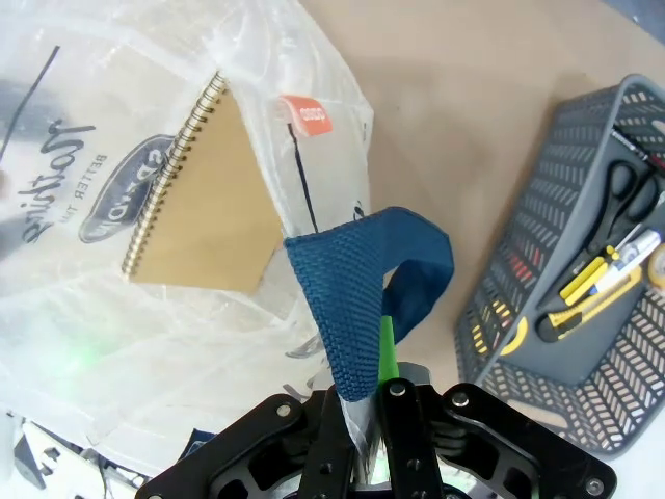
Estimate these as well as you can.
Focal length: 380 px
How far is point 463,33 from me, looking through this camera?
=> Its depth is about 28.9 cm.
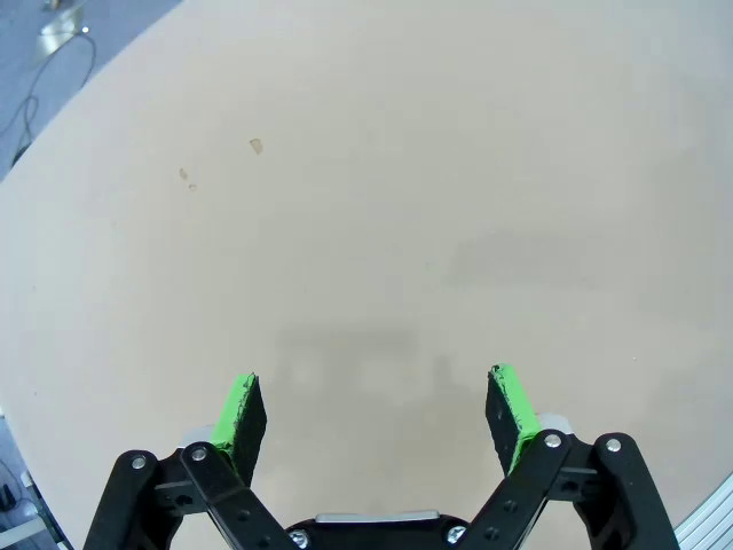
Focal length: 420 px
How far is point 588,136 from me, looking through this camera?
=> Its depth is about 23.8 cm.
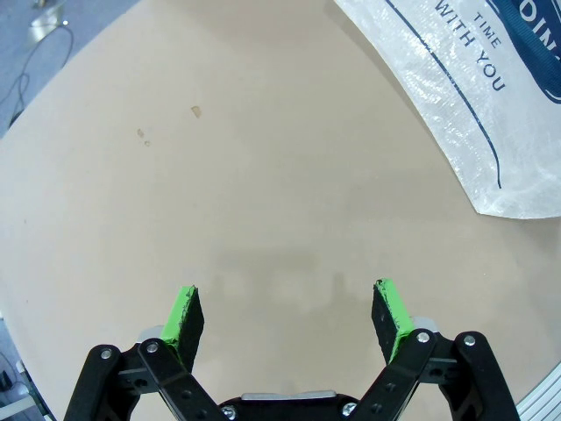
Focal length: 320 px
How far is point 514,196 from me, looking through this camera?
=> Its depth is about 21.0 cm.
